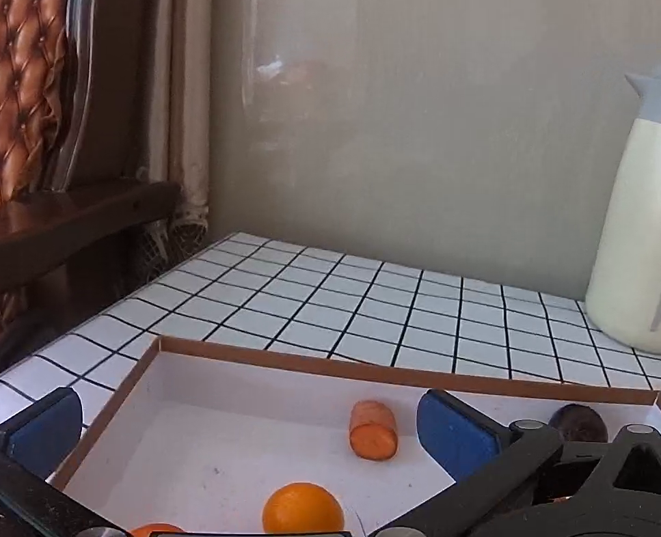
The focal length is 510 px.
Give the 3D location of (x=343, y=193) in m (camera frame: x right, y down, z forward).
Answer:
(0.017, -0.093, 0.627)

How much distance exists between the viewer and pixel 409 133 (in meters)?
0.585

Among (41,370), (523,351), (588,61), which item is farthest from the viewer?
(588,61)

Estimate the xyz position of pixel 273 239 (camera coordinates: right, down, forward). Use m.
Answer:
(-0.070, -0.036, 0.630)

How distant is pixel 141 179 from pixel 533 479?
570 mm

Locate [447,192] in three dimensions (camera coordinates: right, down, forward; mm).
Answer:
(140, -89, 593)

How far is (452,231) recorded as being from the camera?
603 millimetres

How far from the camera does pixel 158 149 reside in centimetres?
60.9

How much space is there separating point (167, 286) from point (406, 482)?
0.304 m

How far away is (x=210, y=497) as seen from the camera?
0.759ft

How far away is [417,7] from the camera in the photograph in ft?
1.761

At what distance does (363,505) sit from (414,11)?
52.1cm

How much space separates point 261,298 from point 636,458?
15.84 inches

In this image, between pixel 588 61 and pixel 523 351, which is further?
pixel 588 61

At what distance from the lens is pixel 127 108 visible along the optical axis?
1.808 ft

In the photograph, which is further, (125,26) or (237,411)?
(125,26)

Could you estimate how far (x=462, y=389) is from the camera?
11.27 inches

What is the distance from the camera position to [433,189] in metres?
0.596

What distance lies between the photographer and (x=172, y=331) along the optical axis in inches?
15.36

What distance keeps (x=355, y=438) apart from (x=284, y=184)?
0.433 metres

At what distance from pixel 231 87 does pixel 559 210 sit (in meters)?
0.435

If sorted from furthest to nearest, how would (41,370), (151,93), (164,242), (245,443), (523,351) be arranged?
(164,242), (151,93), (523,351), (41,370), (245,443)

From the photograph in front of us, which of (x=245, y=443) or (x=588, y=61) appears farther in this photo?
(x=588, y=61)
